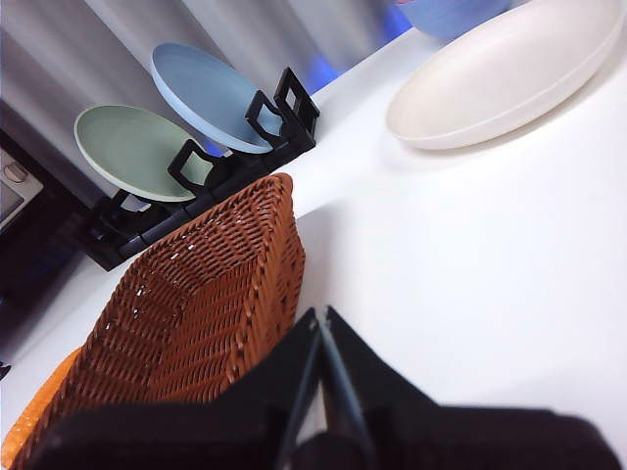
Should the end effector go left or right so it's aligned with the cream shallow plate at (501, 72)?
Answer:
right
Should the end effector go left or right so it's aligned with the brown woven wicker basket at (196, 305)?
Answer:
left
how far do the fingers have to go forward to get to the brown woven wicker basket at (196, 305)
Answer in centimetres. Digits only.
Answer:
26.1
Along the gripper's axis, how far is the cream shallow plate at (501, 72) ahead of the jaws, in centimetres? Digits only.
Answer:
34.5
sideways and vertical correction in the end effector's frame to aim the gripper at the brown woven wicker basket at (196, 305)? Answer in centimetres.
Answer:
left: 11.8; down: 14.2
